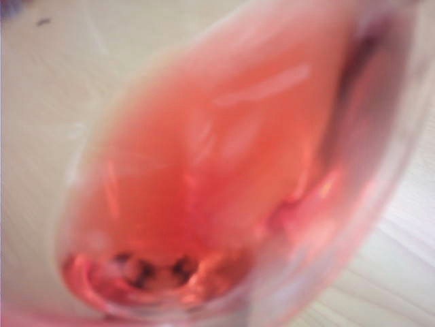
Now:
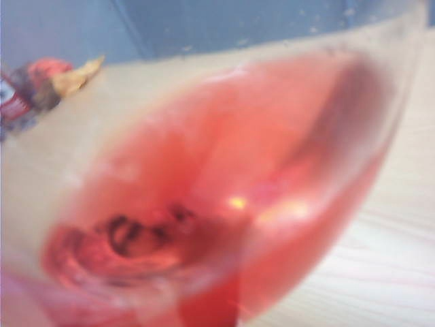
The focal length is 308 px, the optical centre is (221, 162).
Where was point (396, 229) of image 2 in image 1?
[393, 237]
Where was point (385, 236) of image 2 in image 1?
[379, 242]
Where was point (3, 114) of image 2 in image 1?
out of view
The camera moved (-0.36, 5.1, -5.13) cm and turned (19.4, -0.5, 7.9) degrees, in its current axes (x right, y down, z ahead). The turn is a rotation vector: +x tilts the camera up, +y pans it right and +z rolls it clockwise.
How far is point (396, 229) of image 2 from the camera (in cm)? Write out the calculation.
Same point in image 1: (393, 237)
Lens distortion: small
Corrected for the turn = (393, 237) rotated by (-19.4, 0.5, -7.9) degrees = (439, 332)
Disparity in y = 332 - 229 = 103 px
Pixels from centre = 332 - 162 = 170 px
Depth = (focal length * move down - pixels from centre * move ahead) / disparity = (308 * 5.1 - 170 * (-5.13)) / 103 = (1570.8 - (-872.1)) / 103 = 2442.9 / 103 = 23.7 cm
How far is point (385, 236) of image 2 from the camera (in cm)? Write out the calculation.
Same point in image 1: (379, 242)
Lens distortion: small
Corrected for the turn = (379, 242) rotated by (-19.4, 0.5, -7.9) degrees = (426, 341)
Disparity in y = 341 - 236 = 105 px
Pixels from centre = 341 - 162 = 179 px
Depth = (focal length * move down - pixels from centre * move ahead) / disparity = (308 * 5.1 - 179 * (-5.13)) / 105 = (1570.8 - (-918.27)) / 105 = 2489.07 / 105 = 23.7 cm
